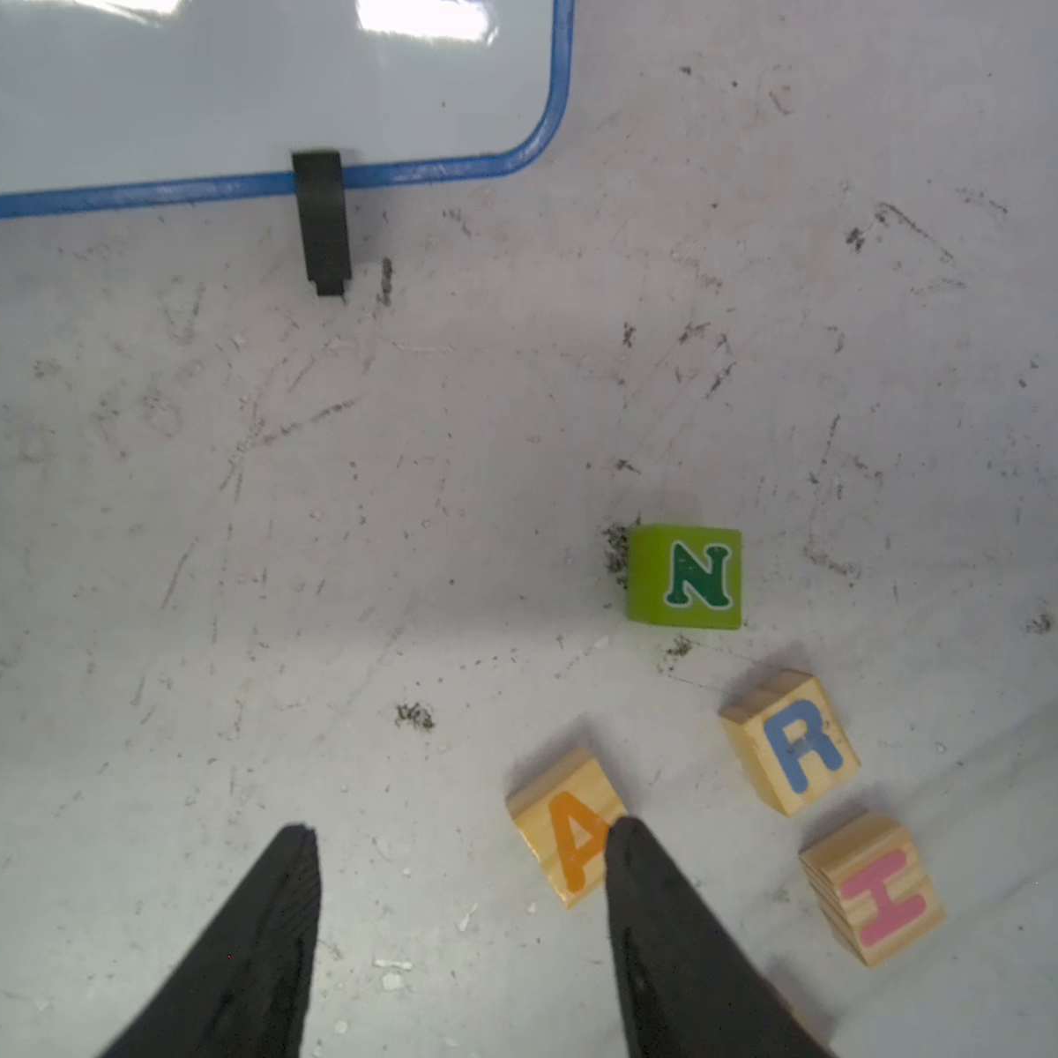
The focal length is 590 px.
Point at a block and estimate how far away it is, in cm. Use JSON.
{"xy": [787, 736], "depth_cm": 18.7}
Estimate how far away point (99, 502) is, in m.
0.185
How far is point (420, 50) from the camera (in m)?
0.167
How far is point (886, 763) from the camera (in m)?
0.206
